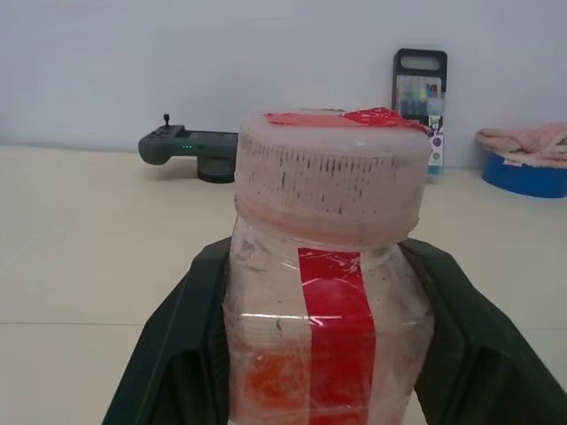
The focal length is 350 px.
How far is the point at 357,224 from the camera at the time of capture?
6.3 centimetres

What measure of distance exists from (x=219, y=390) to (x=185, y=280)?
0.072 ft

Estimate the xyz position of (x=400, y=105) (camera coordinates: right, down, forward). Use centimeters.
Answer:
(17.9, -16.6, 53.5)

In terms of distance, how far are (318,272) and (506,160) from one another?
22.56 inches

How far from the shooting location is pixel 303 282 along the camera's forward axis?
0.067 m

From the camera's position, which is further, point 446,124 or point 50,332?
point 446,124

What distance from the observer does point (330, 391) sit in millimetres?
67

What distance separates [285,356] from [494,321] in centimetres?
3.8

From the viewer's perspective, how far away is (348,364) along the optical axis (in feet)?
0.212

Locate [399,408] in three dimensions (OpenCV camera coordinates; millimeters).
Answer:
(24, 41, 72)

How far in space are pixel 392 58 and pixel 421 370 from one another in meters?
0.575

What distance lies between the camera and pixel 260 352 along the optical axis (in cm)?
6.4

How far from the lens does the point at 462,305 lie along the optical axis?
0.213ft

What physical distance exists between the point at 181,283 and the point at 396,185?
1.83 inches

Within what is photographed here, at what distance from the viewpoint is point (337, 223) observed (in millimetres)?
62

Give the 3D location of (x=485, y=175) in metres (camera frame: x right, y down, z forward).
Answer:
(0.335, -0.063, 0.577)

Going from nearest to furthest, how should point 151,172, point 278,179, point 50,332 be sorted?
point 278,179 → point 50,332 → point 151,172

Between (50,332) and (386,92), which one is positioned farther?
(386,92)

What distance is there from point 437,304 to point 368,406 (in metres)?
0.025

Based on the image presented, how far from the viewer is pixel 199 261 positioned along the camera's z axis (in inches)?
2.97

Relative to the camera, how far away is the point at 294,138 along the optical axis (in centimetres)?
6.0

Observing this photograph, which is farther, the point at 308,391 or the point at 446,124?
the point at 446,124

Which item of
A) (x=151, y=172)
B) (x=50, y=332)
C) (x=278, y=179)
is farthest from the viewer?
(x=151, y=172)
